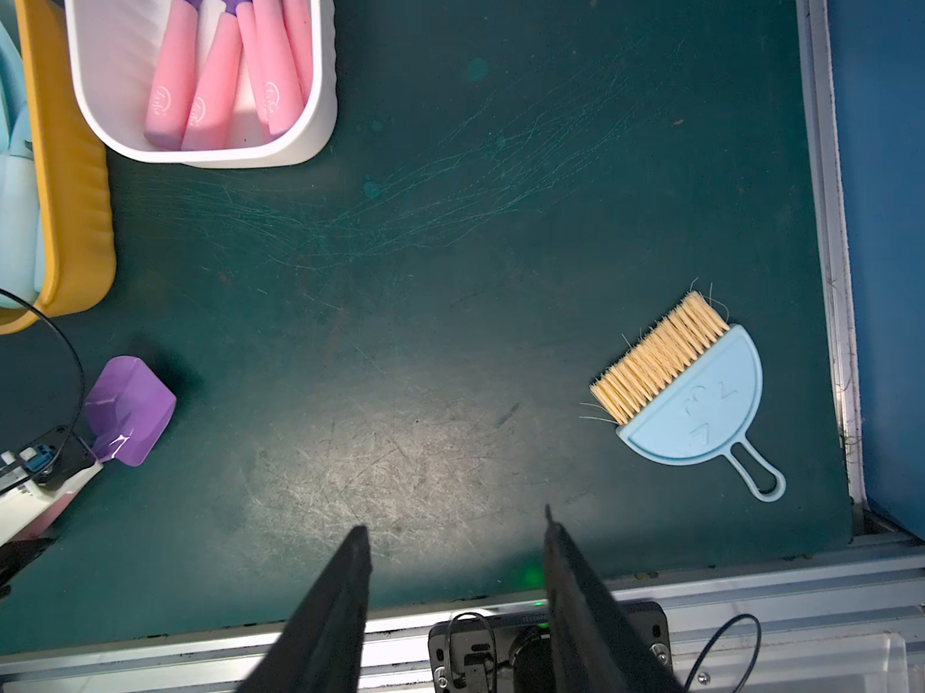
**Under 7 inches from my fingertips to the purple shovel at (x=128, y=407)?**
No.

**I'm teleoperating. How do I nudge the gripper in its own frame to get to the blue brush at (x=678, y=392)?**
7.0 inches right / 3.7 inches down / 7.8 inches forward.

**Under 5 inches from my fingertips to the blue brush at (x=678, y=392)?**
No.

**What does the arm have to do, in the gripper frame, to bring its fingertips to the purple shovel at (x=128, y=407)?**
10.2 inches left / 4.2 inches down / 7.7 inches forward.

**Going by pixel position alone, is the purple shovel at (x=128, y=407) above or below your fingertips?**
Above.

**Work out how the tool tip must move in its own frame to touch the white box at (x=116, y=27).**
9.4 inches left / 5.6 inches up / 10.8 inches forward.

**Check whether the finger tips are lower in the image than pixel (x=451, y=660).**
No.

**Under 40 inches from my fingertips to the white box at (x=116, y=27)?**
Yes.

